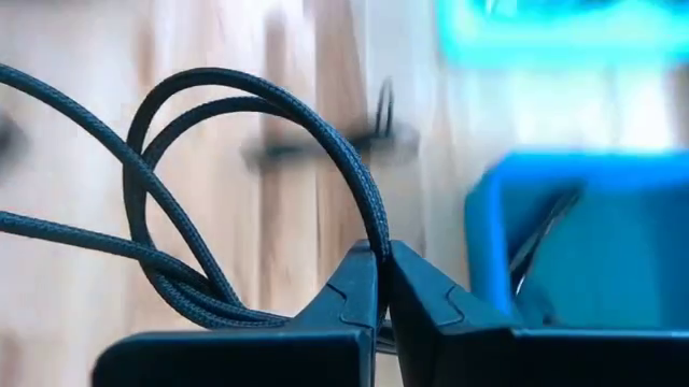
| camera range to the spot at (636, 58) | 0.34 m |
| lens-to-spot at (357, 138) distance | 0.30 m |
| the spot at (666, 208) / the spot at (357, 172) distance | 0.35 m |
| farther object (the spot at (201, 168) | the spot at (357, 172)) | the spot at (201, 168) |
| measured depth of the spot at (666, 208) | 0.31 m |
